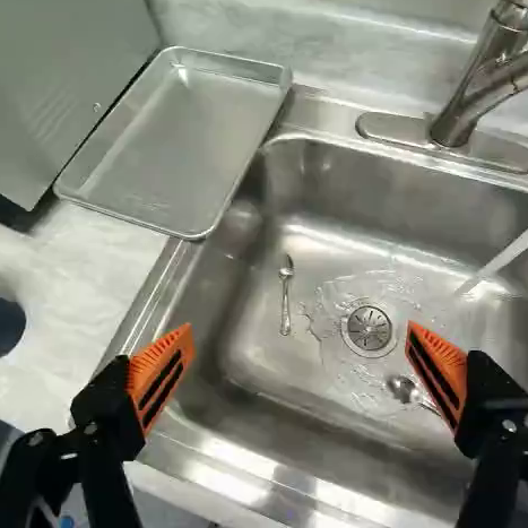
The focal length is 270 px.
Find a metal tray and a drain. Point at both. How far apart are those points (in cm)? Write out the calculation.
Metal tray: pixel (163, 165), depth ≈ 38.8 cm
Drain: pixel (369, 332), depth ≈ 51.3 cm
Offset in the image plane ≈ 42.7 cm
Depth offset = 51.3 - 38.8 = 12.5 cm
Total distance = √(offset in the image plane² + depth offset²) = √(42.7² + 12.5²) = 44.5 cm
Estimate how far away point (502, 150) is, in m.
0.389
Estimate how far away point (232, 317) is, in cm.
49.1
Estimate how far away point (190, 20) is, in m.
0.428
